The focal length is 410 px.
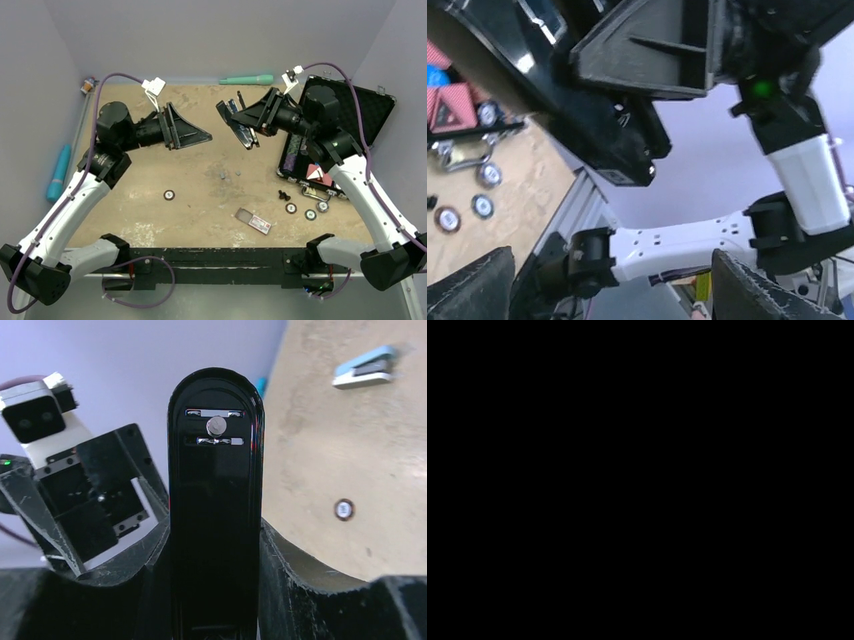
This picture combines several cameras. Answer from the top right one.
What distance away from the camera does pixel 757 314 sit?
0.094 metres

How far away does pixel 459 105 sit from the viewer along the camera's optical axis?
0.614 metres

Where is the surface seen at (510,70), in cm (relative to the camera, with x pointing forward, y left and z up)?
(15.3, 4.7, 3.2)

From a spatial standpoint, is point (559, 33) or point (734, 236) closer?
point (559, 33)

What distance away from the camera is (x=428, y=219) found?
1.711 ft

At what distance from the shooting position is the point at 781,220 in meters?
0.517

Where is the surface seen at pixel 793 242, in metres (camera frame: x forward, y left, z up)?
(0.500, -0.187, -0.100)

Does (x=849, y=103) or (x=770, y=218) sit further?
(x=849, y=103)

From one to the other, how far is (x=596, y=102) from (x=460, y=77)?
1.729 feet

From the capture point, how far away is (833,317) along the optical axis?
0.085 meters

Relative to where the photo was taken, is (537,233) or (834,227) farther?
(537,233)

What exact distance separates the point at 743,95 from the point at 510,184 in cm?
46.3

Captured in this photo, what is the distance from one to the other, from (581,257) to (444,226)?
0.610 ft

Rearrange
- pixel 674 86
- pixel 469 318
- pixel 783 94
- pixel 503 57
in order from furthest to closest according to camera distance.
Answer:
pixel 783 94 > pixel 674 86 > pixel 503 57 > pixel 469 318

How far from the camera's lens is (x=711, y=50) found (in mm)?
223

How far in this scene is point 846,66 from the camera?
2.362 feet

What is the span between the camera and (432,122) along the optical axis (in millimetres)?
563

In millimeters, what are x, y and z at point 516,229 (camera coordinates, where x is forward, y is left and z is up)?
(653, 198, -111)

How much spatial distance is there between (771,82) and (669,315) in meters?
0.756

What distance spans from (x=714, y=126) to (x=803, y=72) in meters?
0.459

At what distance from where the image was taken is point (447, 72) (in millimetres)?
628

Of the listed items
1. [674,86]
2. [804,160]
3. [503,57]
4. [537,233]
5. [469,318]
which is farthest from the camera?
[537,233]

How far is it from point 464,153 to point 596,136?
1.589ft
